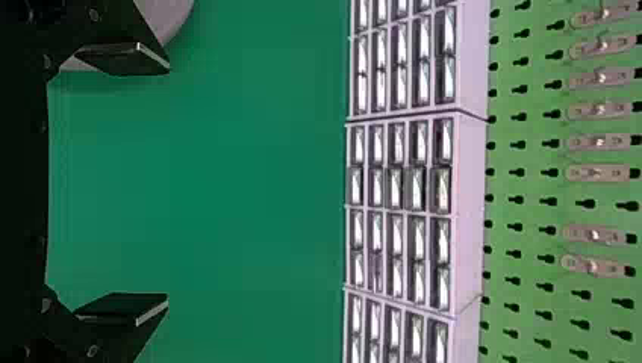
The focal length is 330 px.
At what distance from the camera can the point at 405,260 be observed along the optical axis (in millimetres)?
572

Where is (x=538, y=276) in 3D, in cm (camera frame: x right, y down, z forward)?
(37.9, 16.1, 56.9)

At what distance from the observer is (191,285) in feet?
1.499

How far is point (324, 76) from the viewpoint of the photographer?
61.4cm

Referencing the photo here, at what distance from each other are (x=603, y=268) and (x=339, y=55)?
577mm

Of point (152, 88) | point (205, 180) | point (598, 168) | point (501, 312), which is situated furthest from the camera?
point (501, 312)

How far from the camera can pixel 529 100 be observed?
1.885 ft

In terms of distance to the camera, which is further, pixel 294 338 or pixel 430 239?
pixel 294 338

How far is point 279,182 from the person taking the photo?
0.555 meters

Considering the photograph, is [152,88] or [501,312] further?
[501,312]

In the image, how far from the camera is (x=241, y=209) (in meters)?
0.508

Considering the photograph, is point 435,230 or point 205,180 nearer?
point 205,180

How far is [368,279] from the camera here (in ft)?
2.055

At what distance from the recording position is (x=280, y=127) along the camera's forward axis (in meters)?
0.554

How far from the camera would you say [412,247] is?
56.9cm

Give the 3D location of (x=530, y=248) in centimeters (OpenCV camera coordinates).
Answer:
(37.0, 11.4, 57.7)

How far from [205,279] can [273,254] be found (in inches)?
4.65

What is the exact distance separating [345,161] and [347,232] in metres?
0.143

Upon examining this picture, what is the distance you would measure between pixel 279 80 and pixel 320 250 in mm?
316

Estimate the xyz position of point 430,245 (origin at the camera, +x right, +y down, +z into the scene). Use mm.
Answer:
(179, 101, 541)

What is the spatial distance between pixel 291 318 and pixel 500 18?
0.670 meters

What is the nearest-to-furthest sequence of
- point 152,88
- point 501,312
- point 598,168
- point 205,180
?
point 152,88 → point 205,180 → point 598,168 → point 501,312

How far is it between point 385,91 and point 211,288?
44.0cm
